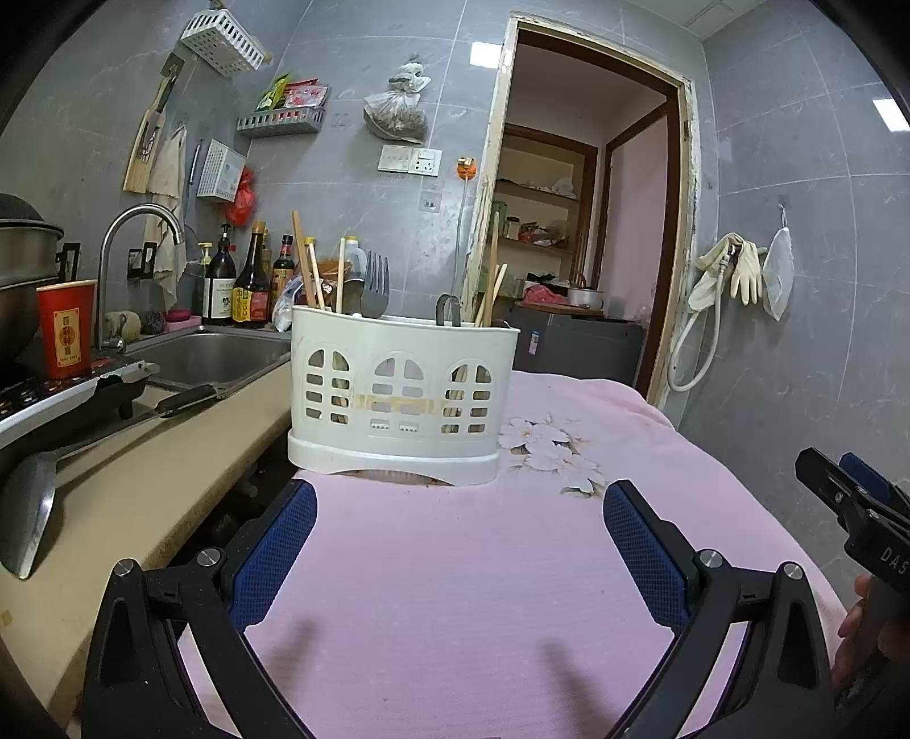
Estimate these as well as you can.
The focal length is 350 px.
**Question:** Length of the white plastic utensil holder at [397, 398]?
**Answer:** around 17.6 centimetres

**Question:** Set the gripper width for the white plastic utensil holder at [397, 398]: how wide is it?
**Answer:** My estimate is 11.3 centimetres.

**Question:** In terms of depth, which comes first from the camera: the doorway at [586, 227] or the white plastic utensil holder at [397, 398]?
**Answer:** the white plastic utensil holder

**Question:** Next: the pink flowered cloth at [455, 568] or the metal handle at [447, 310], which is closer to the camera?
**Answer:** Going with the pink flowered cloth.

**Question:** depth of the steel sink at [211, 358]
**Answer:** Somewhere near 66.8 centimetres.

